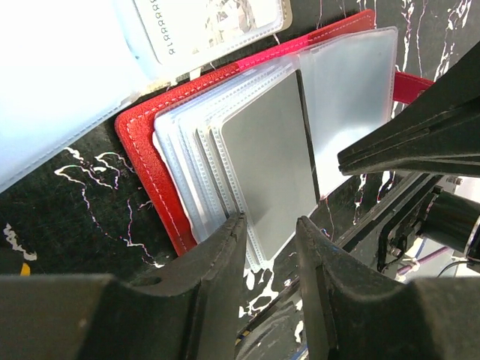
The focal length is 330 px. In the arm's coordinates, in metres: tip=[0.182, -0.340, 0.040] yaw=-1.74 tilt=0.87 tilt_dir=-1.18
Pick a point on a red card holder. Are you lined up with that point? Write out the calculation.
Red card holder: pixel (136, 120)
Spot straight below the gripper: (258, 215)
Error right in the picture ≈ -0.044 m
Error up in the picture ≈ 0.051 m
Picture right, in the arm's axes = (cos(yaw), sin(yaw)) = (cos(-1.74), sin(-1.74)) = (-0.168, -0.986)
Picture up, in the arm's axes = (-sin(yaw), cos(yaw)) = (0.986, -0.168)
Move = error right × picture right + error up × picture up = -0.044 × (-0.168, -0.986) + 0.051 × (0.986, -0.168) = (0.058, 0.035) m
Target = tip + move = (0.182, -0.340) + (0.058, 0.035) = (0.240, -0.305) m
Distance to move = √(0.058² + 0.035²) = 0.068 m
Lined up (within 0.02 m)? 0.068 ≥ 0.02, so no
